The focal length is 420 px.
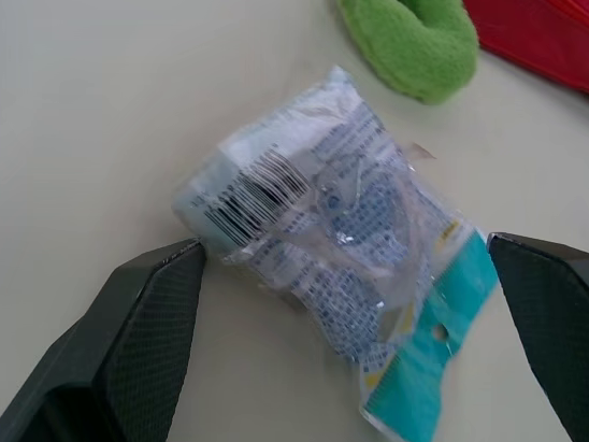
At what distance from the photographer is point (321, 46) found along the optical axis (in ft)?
0.471

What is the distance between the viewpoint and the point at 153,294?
0.072 meters

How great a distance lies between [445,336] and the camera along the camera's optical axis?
11.4 cm

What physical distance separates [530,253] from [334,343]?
1.92 inches

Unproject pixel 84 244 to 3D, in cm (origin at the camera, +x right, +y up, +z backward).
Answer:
(-4.5, -0.5, -9.1)

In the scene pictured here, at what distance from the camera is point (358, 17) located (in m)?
0.143

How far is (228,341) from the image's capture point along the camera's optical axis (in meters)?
0.098

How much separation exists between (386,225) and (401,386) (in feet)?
0.131

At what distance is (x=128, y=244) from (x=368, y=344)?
61mm

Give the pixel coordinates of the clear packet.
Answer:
[330,241]

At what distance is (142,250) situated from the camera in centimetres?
9.6

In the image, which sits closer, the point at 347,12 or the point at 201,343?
the point at 201,343

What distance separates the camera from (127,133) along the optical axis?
0.102 meters

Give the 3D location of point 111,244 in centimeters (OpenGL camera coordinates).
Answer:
(-4.0, -0.5, -9.3)

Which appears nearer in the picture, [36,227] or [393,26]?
[36,227]

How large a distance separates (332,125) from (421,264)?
4.4 cm

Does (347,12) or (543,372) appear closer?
(543,372)

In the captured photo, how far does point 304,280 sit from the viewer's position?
0.099 m
